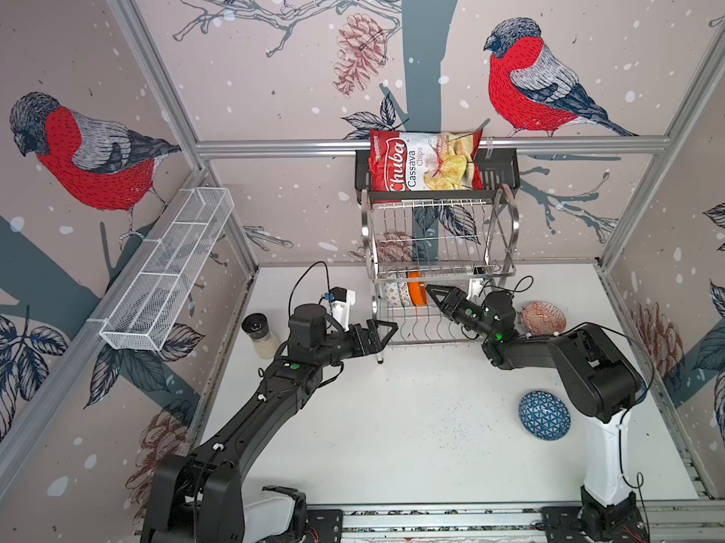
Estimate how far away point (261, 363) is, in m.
1.013
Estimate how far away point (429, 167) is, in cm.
91.2
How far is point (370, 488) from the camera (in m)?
0.799
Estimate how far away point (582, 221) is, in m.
1.184
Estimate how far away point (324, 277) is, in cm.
73.1
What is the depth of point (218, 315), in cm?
117.4
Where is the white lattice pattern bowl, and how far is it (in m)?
(404, 292), 1.005 m
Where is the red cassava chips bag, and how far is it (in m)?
(400, 162), 0.910 m
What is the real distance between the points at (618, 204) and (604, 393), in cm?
79.7
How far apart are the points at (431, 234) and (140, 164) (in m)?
0.787
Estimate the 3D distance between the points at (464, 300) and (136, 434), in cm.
76.0
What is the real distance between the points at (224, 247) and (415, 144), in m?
0.691
